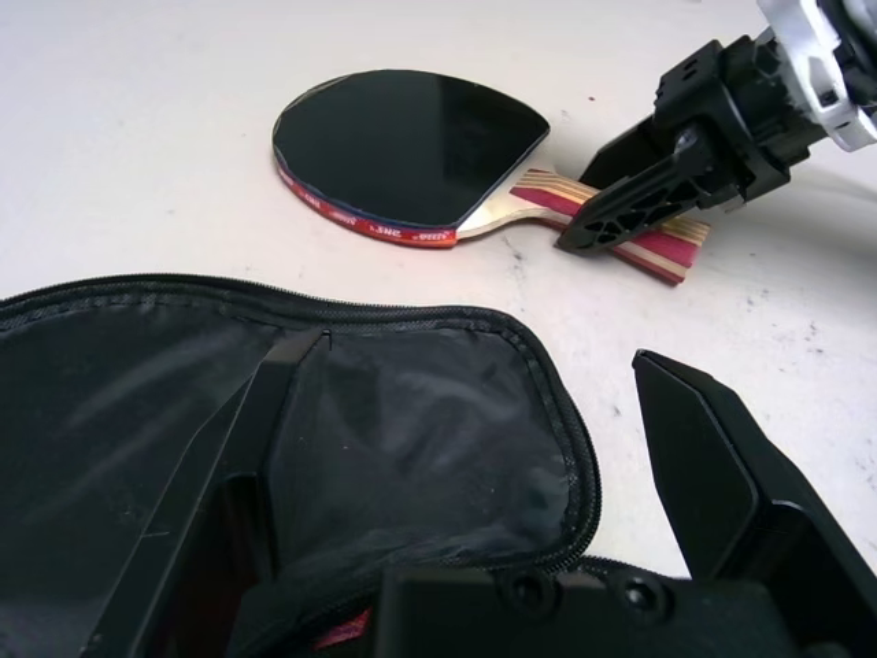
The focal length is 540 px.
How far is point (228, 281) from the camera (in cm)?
23.9
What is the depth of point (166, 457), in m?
0.195
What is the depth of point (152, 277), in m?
0.238
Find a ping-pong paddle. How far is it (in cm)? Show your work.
Location: (415, 158)
Endpoints: (272, 138), (576, 181)
Span in pixels = √((576 - 272)² + (181 - 138)²) = 307 px
Physical span ≈ 17.8 cm
Distance = focal length × physical span / span in pixels = 540 × 17.8 / 307 = 31.3 cm
